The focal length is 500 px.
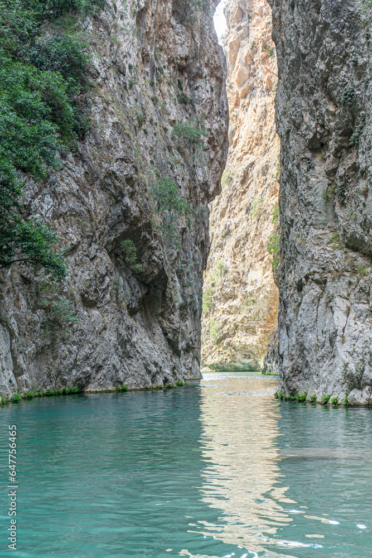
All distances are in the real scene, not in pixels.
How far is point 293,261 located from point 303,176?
3806 millimetres

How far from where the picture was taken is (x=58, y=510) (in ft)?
16.3

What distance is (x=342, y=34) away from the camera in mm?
19062

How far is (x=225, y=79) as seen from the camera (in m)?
57.2

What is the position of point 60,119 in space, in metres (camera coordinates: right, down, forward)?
(-6.60, -8.38, 26.55)

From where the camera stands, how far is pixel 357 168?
60.6 feet

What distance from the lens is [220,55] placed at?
54.8 metres

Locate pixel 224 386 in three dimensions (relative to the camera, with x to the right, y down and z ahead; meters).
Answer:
(2.61, 7.29, 34.25)

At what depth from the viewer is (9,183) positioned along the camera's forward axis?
693 inches

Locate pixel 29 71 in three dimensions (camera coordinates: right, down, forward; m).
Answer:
(-6.86, -9.10, 22.16)

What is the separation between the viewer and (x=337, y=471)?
6766 millimetres

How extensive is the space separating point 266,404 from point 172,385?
15.1 metres

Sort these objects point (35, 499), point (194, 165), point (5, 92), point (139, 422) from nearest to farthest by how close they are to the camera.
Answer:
point (35, 499) < point (139, 422) < point (5, 92) < point (194, 165)

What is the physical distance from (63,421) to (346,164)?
45.1 feet

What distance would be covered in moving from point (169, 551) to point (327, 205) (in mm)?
18130

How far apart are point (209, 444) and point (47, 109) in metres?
18.1

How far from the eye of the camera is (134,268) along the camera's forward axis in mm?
31672

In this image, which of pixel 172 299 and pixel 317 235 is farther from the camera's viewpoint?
pixel 172 299

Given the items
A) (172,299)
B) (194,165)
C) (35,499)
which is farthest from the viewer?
(194,165)

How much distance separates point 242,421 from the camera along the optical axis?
1317cm

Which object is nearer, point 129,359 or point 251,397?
point 251,397

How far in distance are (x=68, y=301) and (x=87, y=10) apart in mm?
18130

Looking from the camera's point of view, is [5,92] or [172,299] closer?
[5,92]
